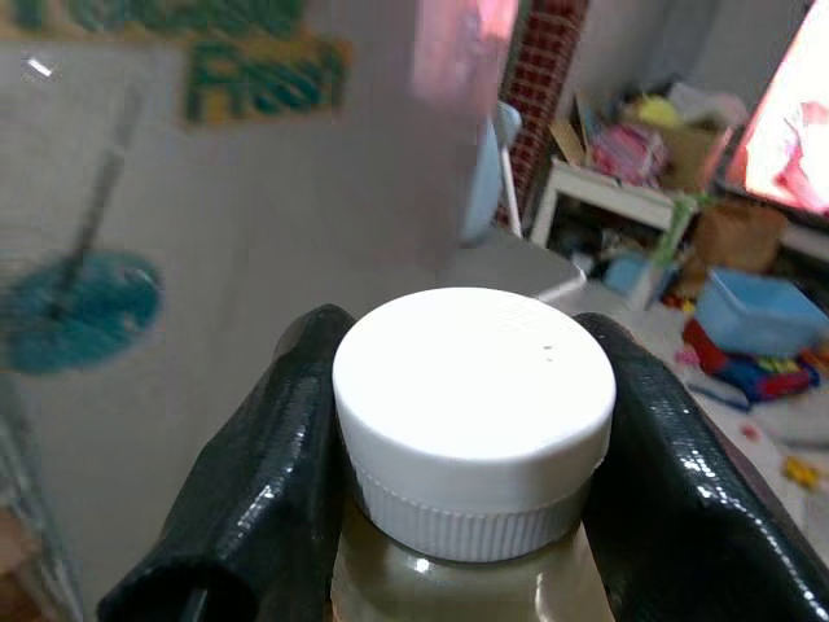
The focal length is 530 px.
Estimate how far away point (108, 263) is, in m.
0.27
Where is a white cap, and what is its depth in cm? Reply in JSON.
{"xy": [476, 395], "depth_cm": 6.1}
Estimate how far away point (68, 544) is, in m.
0.34
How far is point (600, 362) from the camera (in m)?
0.07
